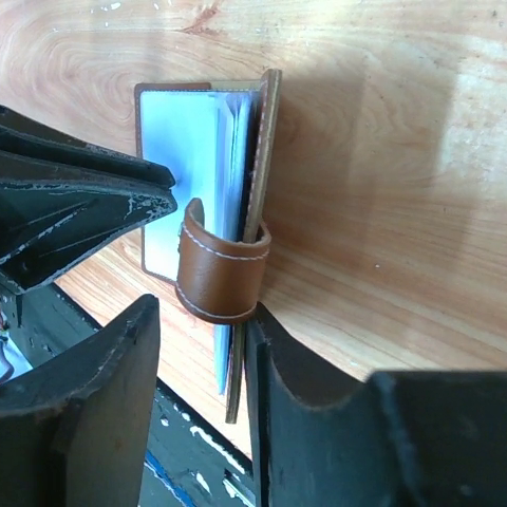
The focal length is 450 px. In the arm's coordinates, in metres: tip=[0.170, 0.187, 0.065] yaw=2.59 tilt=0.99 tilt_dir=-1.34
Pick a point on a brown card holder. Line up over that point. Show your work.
Brown card holder: at (218, 280)
Going straight down, the gripper lands at: (299, 273)
Error right in the image ~ 0.018 m (measured in the arm's xy plane; from this camera angle, the point appears left of the landing spot)
Error up in the image ~ 0.015 m
Image right, in the arm's axes = (cos(yaw), sin(yaw)) = (cos(2.59), sin(2.59)) = (-0.852, 0.524)
Image up, in the arm's axes = (-sin(yaw), cos(yaw)) = (-0.524, -0.852)
Move = error right * image right + error up * image up = 0.018 * (-0.852, 0.524) + 0.015 * (-0.524, -0.852) = (-0.023, -0.003) m
Goal = tip + move = (0.170, 0.187) + (-0.023, -0.003) = (0.147, 0.184) m
Distance to move = sqrt((-0.023)**2 + (-0.003)**2) = 0.023 m
Lined up before moving (within 0.02 m)? 0.023 >= 0.02, so no
